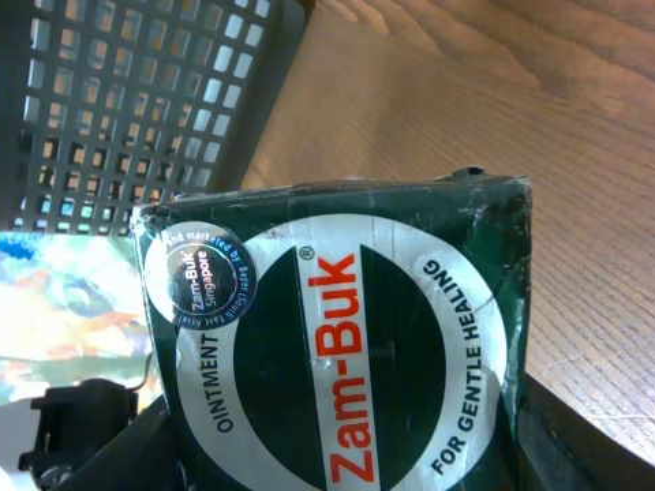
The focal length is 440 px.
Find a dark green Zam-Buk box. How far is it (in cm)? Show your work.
Location: (337, 291)
Edge pixels: (152, 335), (527, 328)
Size in pixels = √((527 - 152)² + (335 - 328)²) = 375 px
Physical size ≈ 6.0 cm
Depth = focal length × physical size / size in pixels = 440 × 6.0 / 375 = 7.0 cm
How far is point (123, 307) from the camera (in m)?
0.991
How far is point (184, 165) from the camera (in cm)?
53.0
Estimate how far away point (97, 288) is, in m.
0.943
